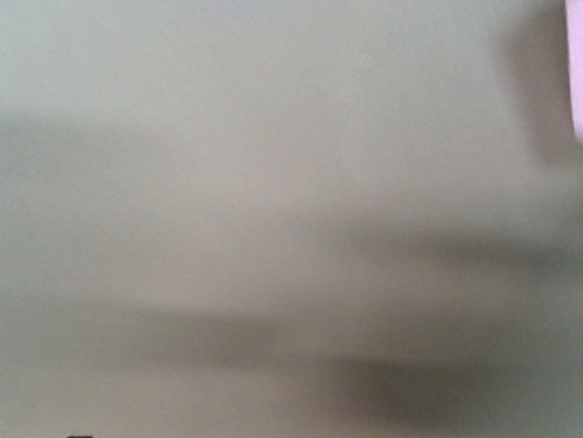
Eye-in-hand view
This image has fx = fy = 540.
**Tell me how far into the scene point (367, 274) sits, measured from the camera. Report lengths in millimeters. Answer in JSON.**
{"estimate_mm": 249}

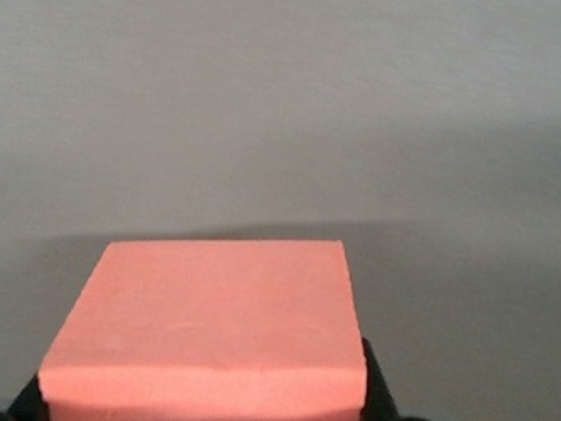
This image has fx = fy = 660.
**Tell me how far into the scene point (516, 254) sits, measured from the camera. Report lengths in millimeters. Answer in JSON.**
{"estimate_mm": 245}

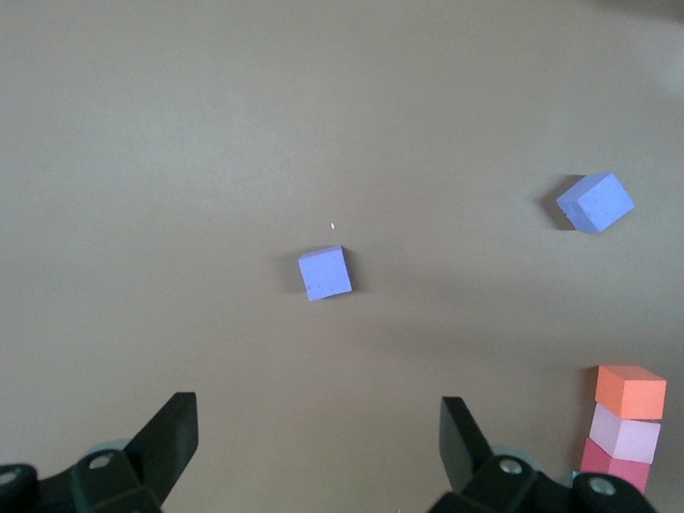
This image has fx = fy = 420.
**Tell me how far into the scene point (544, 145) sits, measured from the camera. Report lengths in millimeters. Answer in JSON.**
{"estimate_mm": 612}

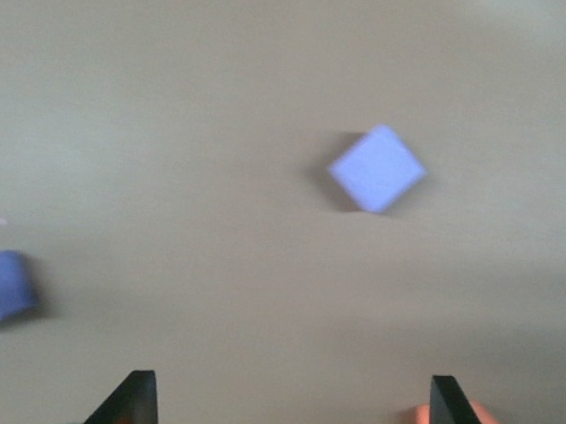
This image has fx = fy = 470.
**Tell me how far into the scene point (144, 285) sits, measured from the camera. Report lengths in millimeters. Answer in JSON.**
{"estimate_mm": 485}

